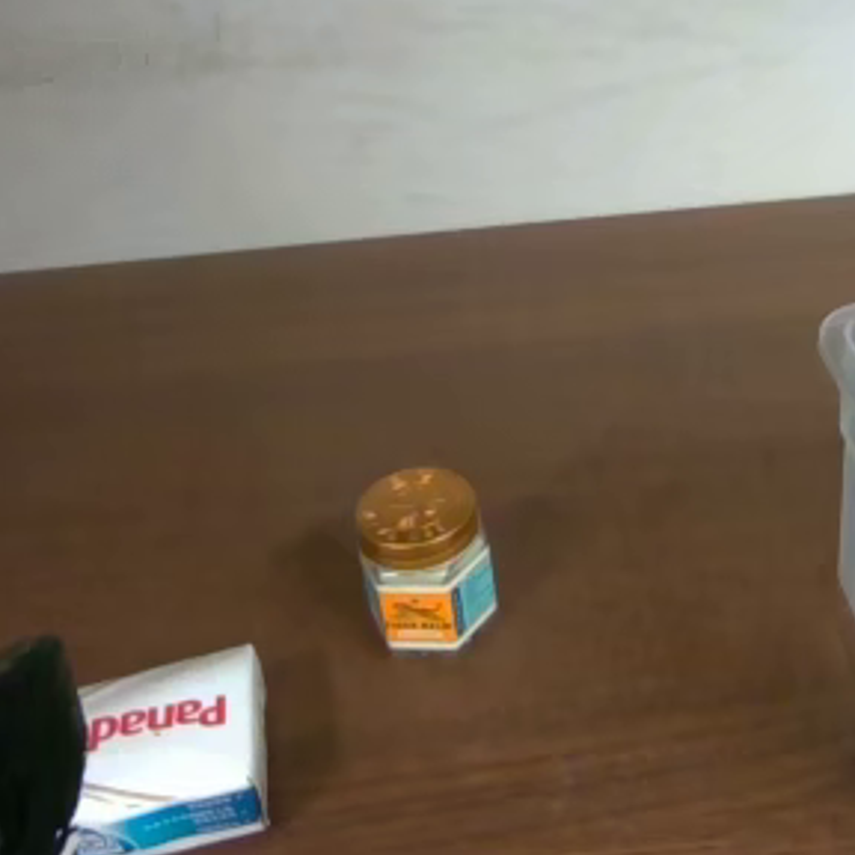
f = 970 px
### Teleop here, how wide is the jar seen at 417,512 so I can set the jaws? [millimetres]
For the jar seen at 417,512, the width is 39 millimetres.

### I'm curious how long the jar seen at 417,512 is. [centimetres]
In the real world, the longest dimension of the jar seen at 417,512 is about 5.9 centimetres.

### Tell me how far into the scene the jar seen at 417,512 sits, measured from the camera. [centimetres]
The range from the camera to the jar seen at 417,512 is 29.9 centimetres.

